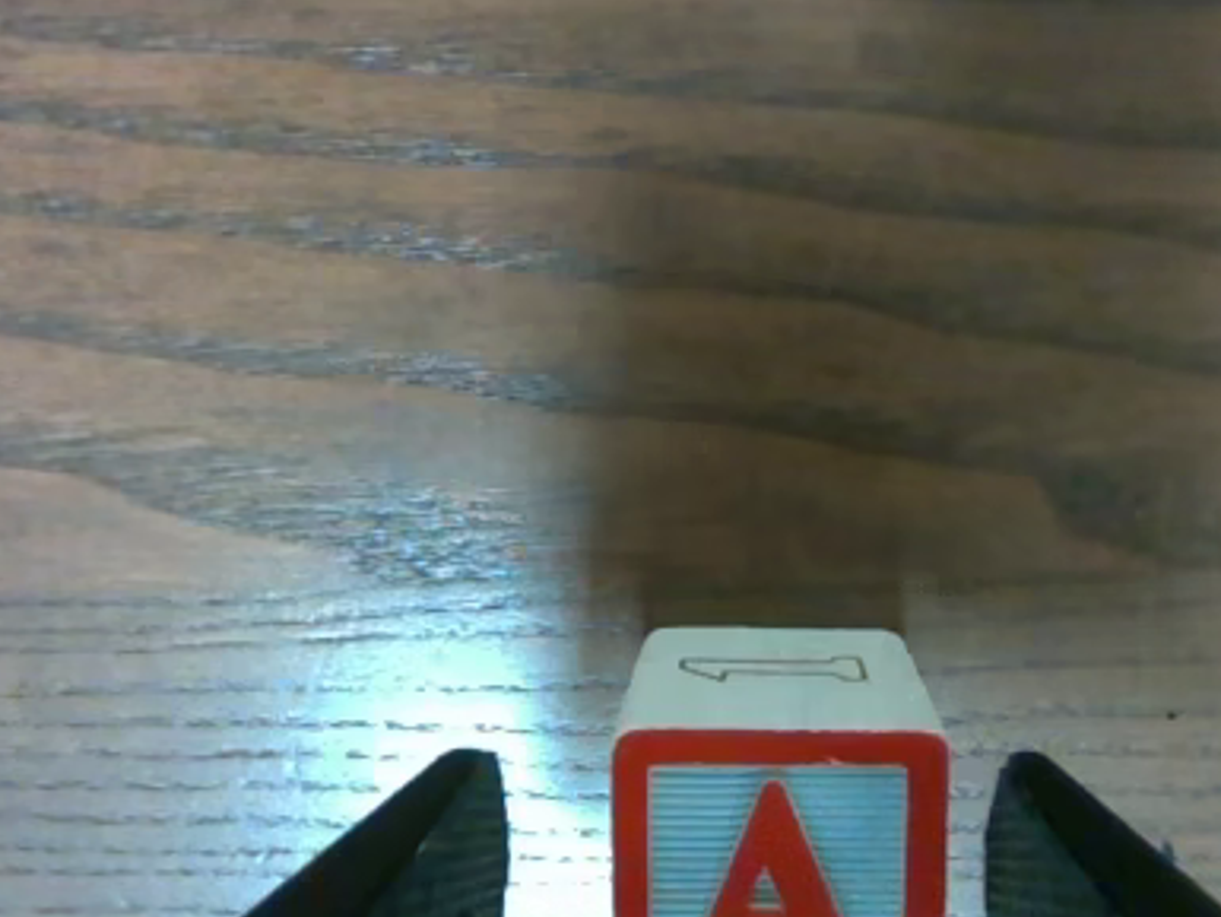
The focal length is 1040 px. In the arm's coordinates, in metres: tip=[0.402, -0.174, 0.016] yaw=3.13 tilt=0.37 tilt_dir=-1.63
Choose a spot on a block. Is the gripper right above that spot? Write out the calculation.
Block: pixel (778, 858)
Spot straight below the gripper: (725, 803)
Offset right in the picture ≈ 0.005 m
Offset up in the picture ≈ -0.002 m
Picture right, in the arm's axes = (cos(yaw), sin(yaw)) = (cos(3.13), sin(3.13)) = (-1.000, 0.012)
Picture up, in the arm's axes = (-sin(yaw), cos(yaw)) = (-0.012, -1.000)
Move = offset right · picture right + offset up · picture up = 0.005 · (-1.000, 0.012) + (-0.002) · (-0.012, -1.000) = (-0.005, 0.002) m
New position = tip + move = (0.402, -0.174) + (-0.005, 0.002) = (0.397, -0.172) m
Distance to move = √((-0.005)² + 0.002²) = 0.005 m
Lined up (within 0.02 m)? 0.005 < 0.02, so yes
